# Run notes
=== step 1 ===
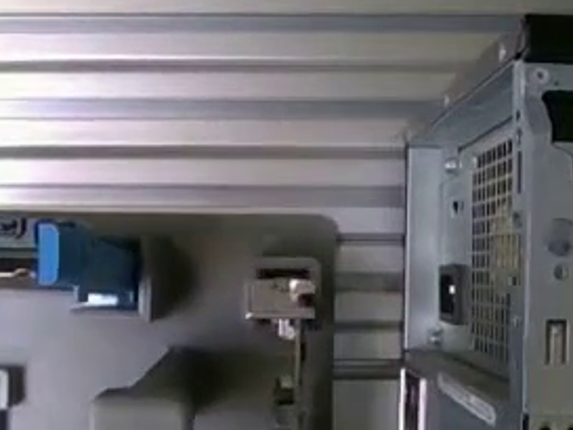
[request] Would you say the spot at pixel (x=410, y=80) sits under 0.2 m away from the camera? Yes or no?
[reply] no
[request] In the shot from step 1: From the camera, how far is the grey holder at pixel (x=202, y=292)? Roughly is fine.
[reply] 0.37 m
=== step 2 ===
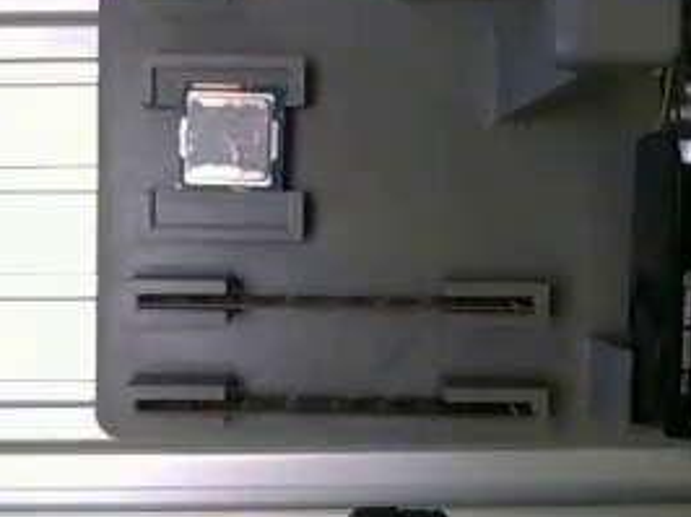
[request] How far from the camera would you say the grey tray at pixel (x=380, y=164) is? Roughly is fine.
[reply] 0.37 m
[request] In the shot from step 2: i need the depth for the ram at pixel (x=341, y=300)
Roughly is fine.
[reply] 0.37 m
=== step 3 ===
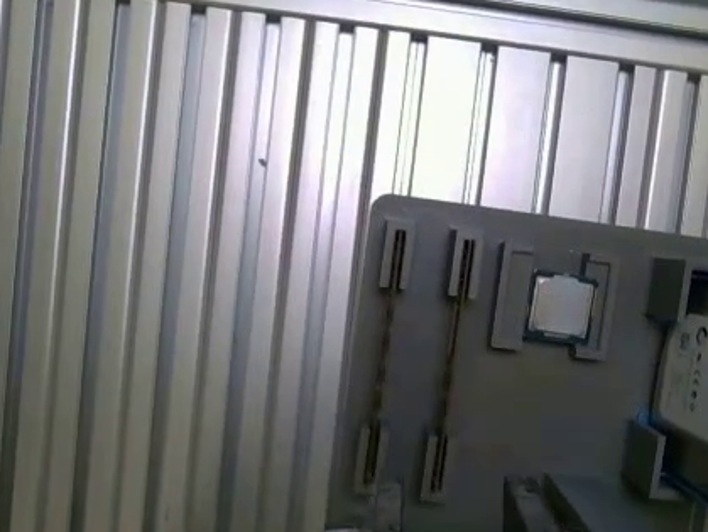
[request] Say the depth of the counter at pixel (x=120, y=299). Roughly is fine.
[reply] 0.37 m
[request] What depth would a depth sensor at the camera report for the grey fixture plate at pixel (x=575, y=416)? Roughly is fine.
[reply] 0.36 m
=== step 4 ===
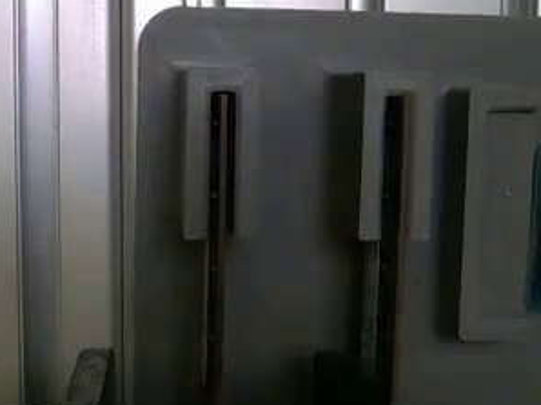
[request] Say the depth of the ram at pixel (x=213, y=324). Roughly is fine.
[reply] 0.17 m
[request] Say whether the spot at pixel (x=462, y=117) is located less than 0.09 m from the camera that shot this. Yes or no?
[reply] no
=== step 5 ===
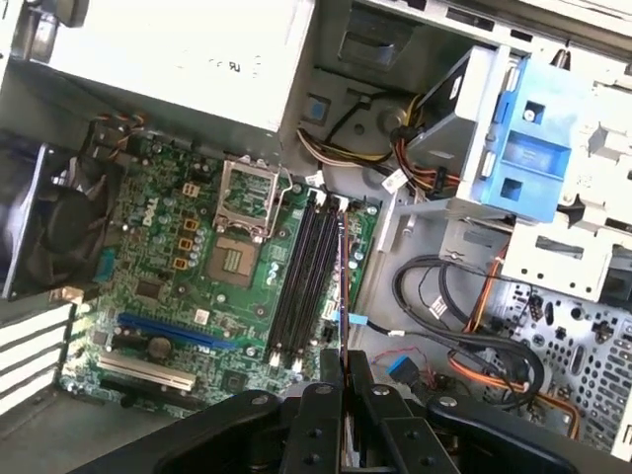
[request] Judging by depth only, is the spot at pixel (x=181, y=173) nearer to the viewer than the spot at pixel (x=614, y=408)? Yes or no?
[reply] no
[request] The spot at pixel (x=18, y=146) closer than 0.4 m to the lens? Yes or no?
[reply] yes
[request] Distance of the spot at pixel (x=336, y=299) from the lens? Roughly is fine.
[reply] 0.36 m
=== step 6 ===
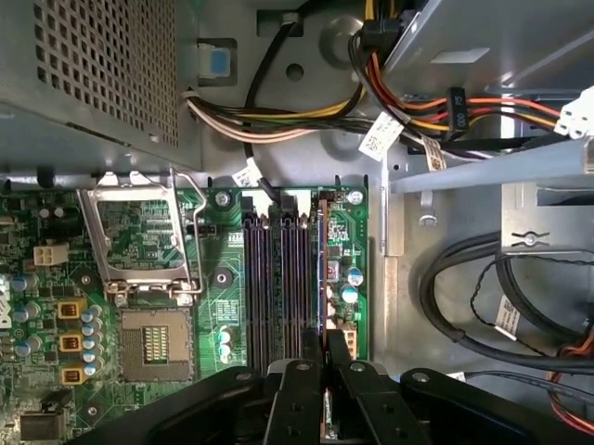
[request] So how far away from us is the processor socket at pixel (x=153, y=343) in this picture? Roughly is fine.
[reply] 0.20 m
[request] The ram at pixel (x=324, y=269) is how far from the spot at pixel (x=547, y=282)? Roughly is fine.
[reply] 0.13 m
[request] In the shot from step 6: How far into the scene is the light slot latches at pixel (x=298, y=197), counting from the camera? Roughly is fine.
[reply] 0.18 m
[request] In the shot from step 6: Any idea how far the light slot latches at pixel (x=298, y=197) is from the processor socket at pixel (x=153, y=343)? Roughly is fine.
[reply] 0.12 m
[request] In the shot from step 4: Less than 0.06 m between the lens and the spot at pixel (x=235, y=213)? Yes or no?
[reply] no
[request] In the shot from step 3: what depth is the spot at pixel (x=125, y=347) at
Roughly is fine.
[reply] 0.38 m
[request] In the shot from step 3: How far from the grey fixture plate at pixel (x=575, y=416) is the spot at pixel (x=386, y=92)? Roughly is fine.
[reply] 0.21 m
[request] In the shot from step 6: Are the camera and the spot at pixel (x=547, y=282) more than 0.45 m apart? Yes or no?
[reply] no
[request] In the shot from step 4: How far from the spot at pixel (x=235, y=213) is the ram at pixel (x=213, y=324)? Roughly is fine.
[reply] 0.03 m
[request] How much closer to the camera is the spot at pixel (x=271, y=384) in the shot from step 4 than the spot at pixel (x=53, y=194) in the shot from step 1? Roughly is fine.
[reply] 0.20 m
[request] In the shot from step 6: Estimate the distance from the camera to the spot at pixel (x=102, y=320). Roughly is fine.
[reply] 0.20 m
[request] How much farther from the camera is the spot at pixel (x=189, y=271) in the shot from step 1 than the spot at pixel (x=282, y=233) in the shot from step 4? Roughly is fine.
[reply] 0.20 m
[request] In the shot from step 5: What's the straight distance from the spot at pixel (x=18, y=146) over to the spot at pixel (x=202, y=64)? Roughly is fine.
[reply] 0.11 m
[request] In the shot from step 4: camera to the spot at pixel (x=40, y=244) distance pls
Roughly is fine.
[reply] 0.17 m
